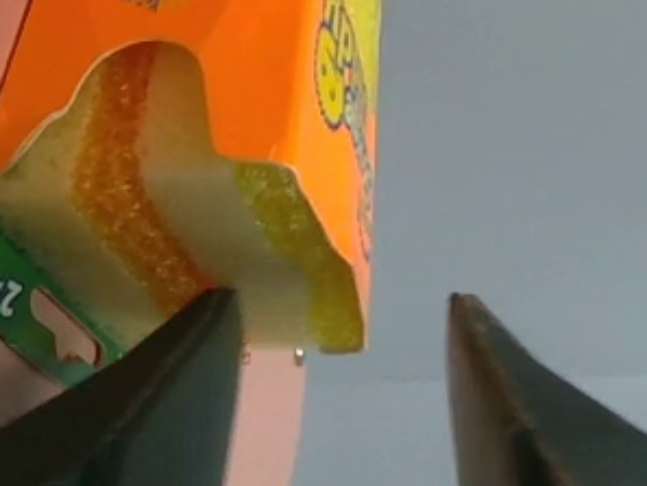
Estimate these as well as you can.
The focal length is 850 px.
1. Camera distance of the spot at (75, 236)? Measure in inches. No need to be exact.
It's about 5 inches away.
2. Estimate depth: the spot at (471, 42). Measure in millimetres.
Looks like 444 millimetres.
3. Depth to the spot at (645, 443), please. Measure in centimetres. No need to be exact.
Close to 8 centimetres.
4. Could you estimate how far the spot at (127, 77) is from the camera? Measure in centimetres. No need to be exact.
Roughly 13 centimetres.
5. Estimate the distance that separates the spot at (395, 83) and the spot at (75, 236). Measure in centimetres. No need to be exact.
That's roughly 37 centimetres.
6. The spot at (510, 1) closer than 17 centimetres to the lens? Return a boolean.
False
